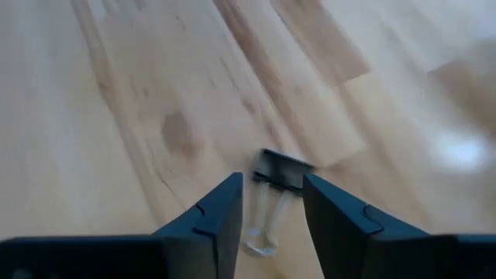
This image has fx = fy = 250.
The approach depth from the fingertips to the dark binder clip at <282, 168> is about 1.7 inches.
